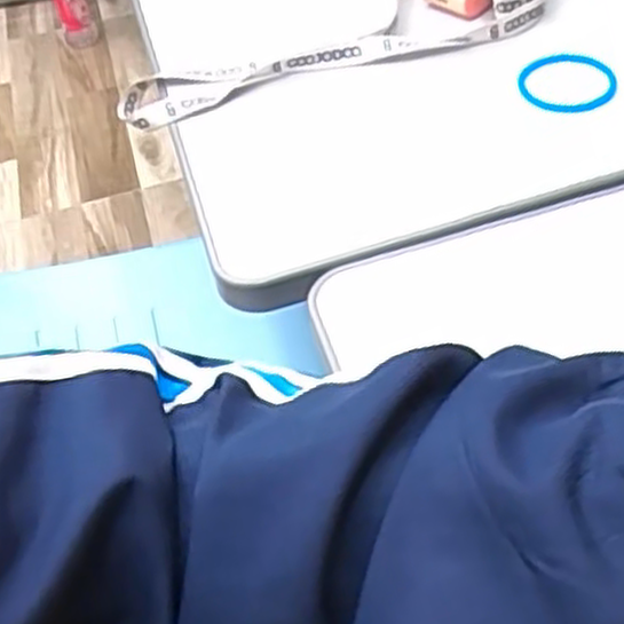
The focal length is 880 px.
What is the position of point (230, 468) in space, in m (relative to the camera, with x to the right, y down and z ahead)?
(-0.026, 0.050, 0.284)

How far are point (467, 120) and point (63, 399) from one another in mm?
346

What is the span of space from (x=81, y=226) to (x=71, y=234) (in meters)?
0.020

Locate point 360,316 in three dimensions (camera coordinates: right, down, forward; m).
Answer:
(0.024, 0.002, 0.440)

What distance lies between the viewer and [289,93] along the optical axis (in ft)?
1.771

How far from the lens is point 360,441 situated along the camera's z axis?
0.923 ft

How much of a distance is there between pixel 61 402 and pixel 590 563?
17.9cm

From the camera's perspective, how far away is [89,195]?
1.447 metres

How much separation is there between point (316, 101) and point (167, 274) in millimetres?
340

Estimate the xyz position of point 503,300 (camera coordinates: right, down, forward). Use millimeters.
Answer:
(102, -6, 463)

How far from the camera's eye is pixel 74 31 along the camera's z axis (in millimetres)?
1764

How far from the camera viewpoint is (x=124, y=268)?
848 mm

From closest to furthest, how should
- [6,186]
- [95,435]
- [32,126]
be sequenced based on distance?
[95,435]
[6,186]
[32,126]

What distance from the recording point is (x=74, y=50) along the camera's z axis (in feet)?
5.849

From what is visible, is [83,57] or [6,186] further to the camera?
[83,57]

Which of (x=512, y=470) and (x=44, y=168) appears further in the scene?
(x=44, y=168)

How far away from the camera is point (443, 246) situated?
0.428 meters

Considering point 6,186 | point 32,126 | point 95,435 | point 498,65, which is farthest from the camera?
point 32,126

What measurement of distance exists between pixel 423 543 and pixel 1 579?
5.02 inches

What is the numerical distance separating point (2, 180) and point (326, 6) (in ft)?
2.081

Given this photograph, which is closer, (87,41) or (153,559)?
(153,559)

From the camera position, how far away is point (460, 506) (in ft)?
0.897

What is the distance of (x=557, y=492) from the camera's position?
256 millimetres
